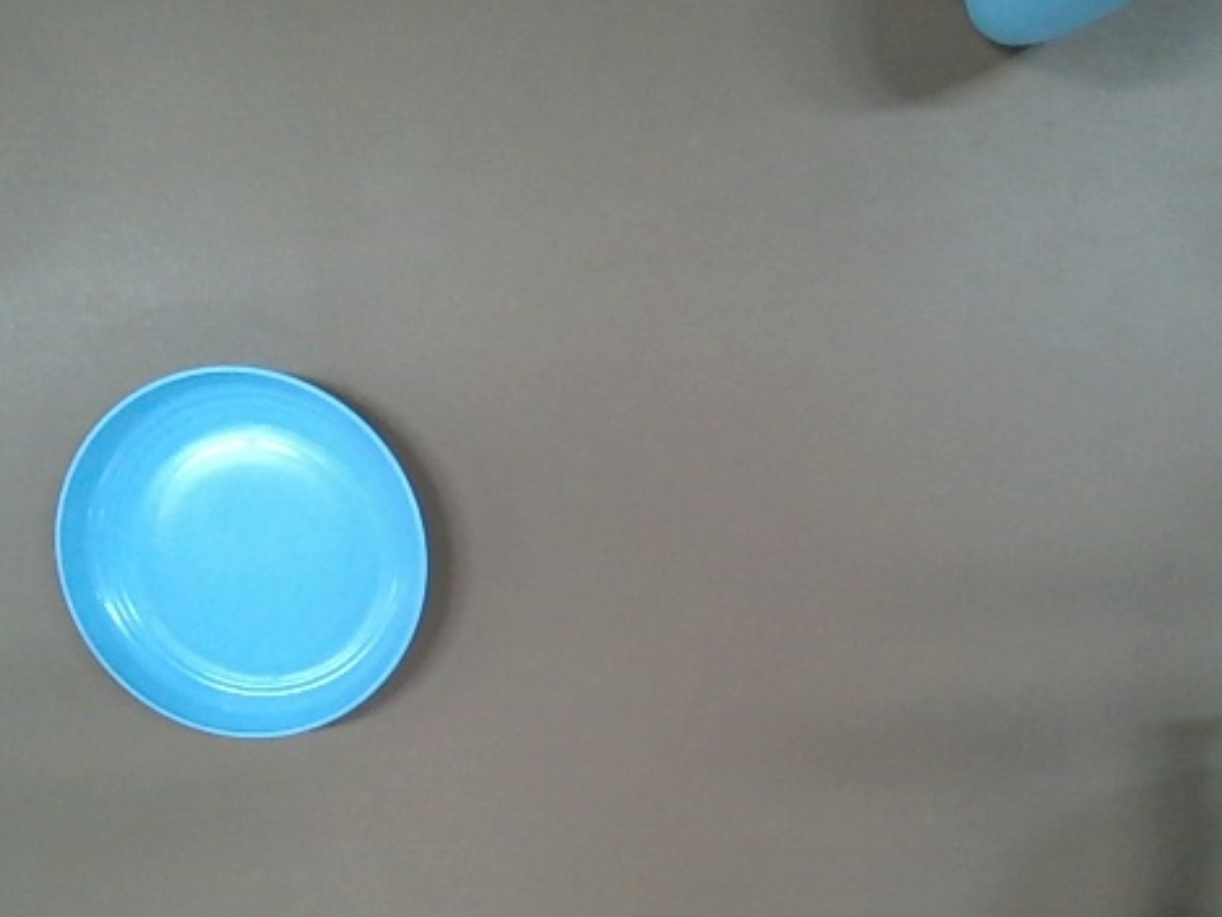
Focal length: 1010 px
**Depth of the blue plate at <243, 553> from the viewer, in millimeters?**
~551 millimeters

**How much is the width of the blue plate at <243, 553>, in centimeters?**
~20.1 centimeters

